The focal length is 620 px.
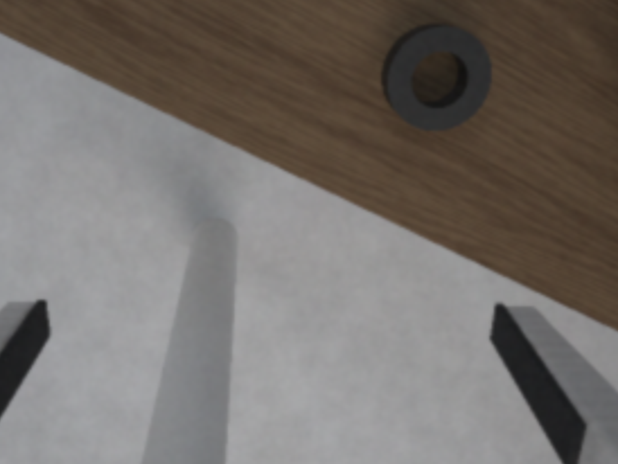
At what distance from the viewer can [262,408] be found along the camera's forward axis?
137.6 cm

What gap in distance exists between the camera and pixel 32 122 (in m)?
1.08

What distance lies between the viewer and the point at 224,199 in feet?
3.84

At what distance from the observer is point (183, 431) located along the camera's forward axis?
25.55 inches

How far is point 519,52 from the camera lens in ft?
1.19
